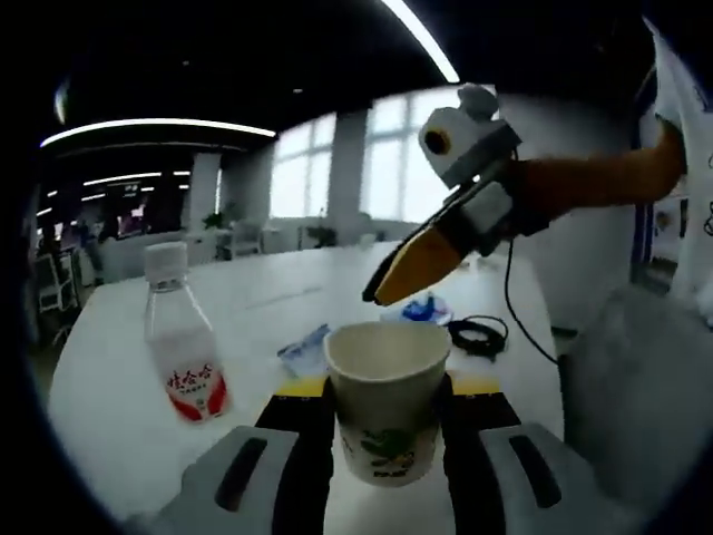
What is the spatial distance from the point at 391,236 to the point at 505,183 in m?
2.74

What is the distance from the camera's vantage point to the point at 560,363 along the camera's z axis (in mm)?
273

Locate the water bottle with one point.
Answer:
(184, 346)

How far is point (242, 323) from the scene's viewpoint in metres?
0.37

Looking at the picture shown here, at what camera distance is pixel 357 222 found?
1763 millimetres

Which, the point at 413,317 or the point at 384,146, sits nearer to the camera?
the point at 413,317

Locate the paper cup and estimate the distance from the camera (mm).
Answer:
[387, 399], 76 mm

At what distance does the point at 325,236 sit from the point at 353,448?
3.09 m

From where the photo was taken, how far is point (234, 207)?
446.7 centimetres

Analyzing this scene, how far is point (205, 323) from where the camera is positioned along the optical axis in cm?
11.5

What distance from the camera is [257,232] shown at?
9.698ft

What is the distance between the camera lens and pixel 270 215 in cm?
394.2

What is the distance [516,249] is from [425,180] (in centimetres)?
126.5

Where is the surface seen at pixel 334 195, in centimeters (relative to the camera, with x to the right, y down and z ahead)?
(-64.4, -112.6, 320.4)

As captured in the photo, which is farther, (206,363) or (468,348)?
(468,348)

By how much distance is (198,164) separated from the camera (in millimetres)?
3540

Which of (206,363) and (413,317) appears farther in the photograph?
(413,317)

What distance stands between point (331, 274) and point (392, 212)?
2.19 metres

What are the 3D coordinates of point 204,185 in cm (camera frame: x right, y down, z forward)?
(-378.5, -191.8, 378.3)
